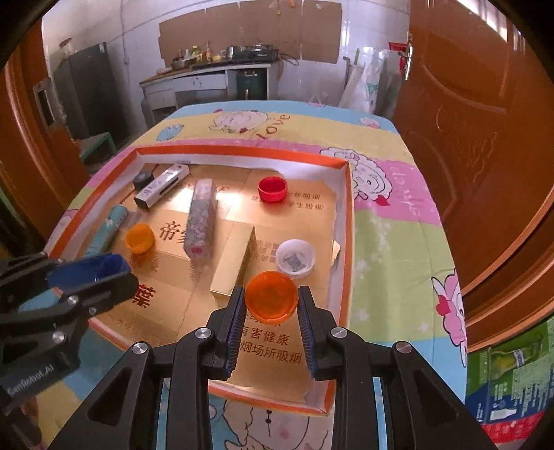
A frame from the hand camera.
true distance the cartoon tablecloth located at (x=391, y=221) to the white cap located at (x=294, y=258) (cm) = 12
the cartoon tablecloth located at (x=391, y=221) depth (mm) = 205
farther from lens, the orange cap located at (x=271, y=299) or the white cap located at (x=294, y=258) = white cap
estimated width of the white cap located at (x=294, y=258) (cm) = 3
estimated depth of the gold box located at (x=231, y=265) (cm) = 15
